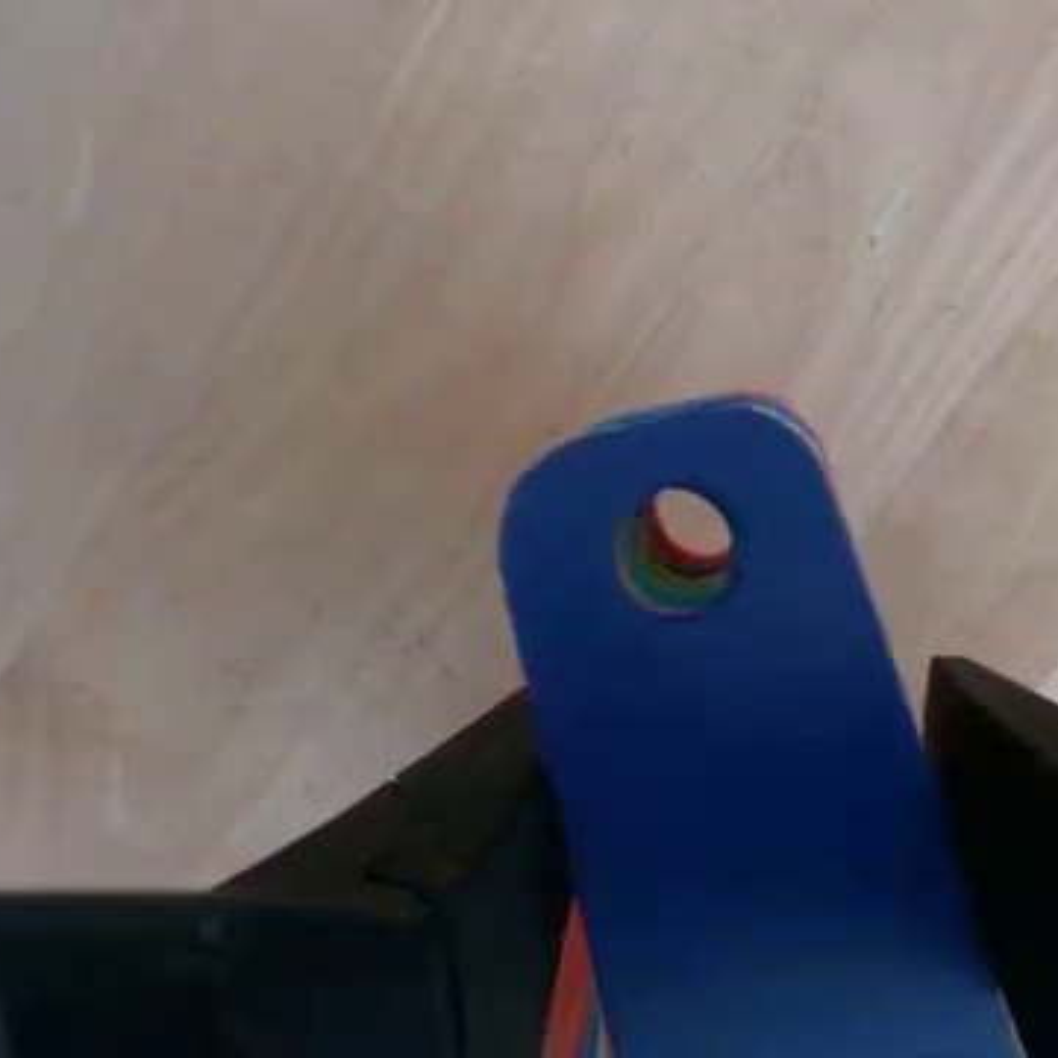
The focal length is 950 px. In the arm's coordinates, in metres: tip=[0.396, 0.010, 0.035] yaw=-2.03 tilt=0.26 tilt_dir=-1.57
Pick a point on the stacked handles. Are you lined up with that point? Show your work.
Stacked handles: pixel (730, 853)
Going straight down, the gripper lands at: (754, 697)
Gap right in the picture ≈ -0.012 m
Gap up in the picture ≈ 0.000 m
Picture right, in the arm's axes = (cos(yaw), sin(yaw)) = (cos(-2.03), sin(-2.03)) = (-0.443, -0.896)
Picture up, in the arm's axes = (-sin(yaw), cos(yaw)) = (0.896, -0.443)
Move = gap right × picture right + gap up × picture up = -0.012 × (-0.443, -0.896) + 0.000 × (0.896, -0.443) = (0.005, 0.011) m
Goal = tip + move = (0.396, 0.010) + (0.005, 0.011) = (0.401, 0.021) m
Length of the move = √(0.005² + 0.011²) = 0.012 m
Lined up (within 0.02 m)? 0.012 < 0.02, so yes
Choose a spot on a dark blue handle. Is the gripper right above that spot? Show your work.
Dark blue handle: pixel (718, 677)
Going straight down, the gripper lands at: (754, 697)
Gap right in the picture ≈ -0.013 m
Gap up in the picture ≈ 0.015 m
Picture right, in the arm's axes = (cos(yaw), sin(yaw)) = (cos(-2.03), sin(-2.03)) = (-0.443, -0.896)
Picture up, in the arm's axes = (-sin(yaw), cos(yaw)) = (0.896, -0.443)
Move = gap right × picture right + gap up × picture up = -0.013 × (-0.443, -0.896) + 0.015 × (0.896, -0.443) = (0.019, 0.005) m
Goal = tip + move = (0.396, 0.010) + (0.019, 0.005) = (0.415, 0.015) m
Length of the move = √(0.019² + 0.005²) = 0.01965 m
Lined up (within 0.02 m)? 0.01965 < 0.02, so yes
